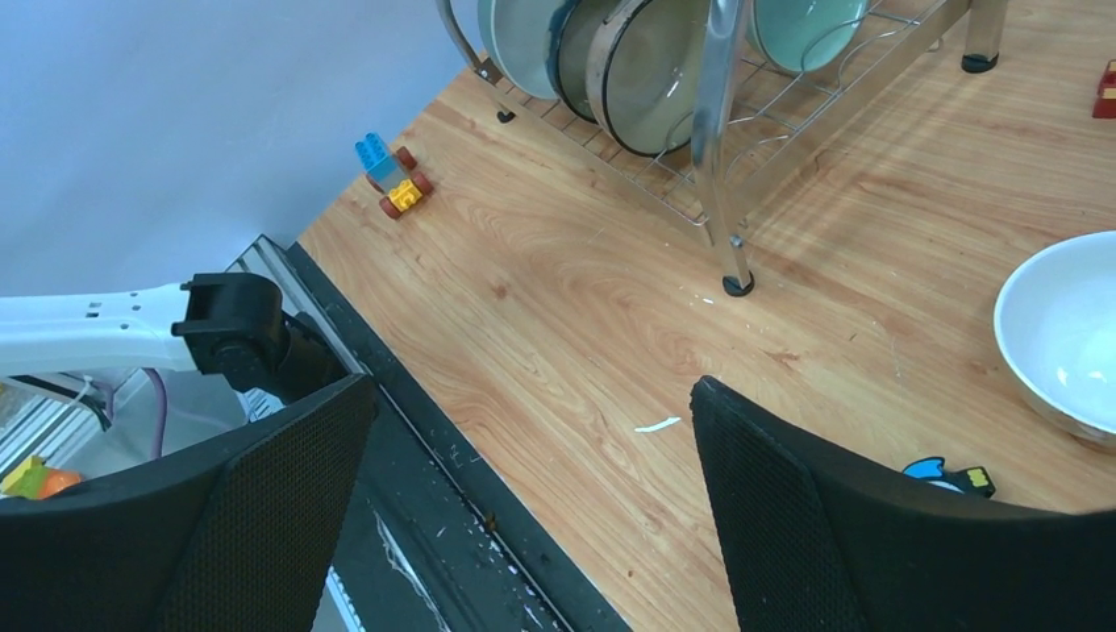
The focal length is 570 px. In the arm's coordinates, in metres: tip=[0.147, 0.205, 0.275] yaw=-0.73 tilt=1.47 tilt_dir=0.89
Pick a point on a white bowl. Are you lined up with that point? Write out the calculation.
White bowl: pixel (1067, 329)
Where the gripper would land if it went straight down: (720, 563)
Error right in the image ~ 0.213 m
Error up in the image ~ 0.102 m
Image right, in the arm's axes = (cos(yaw), sin(yaw)) = (cos(-0.73), sin(-0.73)) = (0.745, -0.667)
Image up, in the arm's axes = (-sin(yaw), cos(yaw)) = (0.667, 0.745)
Move = error right * image right + error up * image up = 0.213 * (0.745, -0.667) + 0.102 * (0.667, 0.745) = (0.227, -0.066) m
New position = tip + move = (0.147, 0.205) + (0.227, -0.066) = (0.374, 0.139) m
Distance to move = sqrt(0.227**2 + (-0.066)**2) = 0.236 m
Lined up (within 0.02 m)? 0.236 >= 0.02, so no
